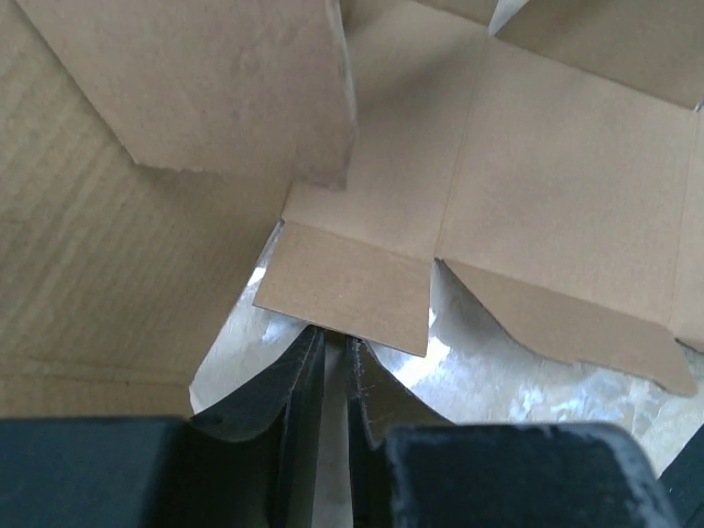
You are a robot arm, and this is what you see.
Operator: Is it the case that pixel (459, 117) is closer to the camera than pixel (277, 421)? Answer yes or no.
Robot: No
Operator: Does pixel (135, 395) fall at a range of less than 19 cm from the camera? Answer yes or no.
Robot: Yes
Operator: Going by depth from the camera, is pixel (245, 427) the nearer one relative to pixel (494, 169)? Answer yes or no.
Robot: Yes
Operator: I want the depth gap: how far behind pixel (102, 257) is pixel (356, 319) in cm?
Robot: 5.3 cm
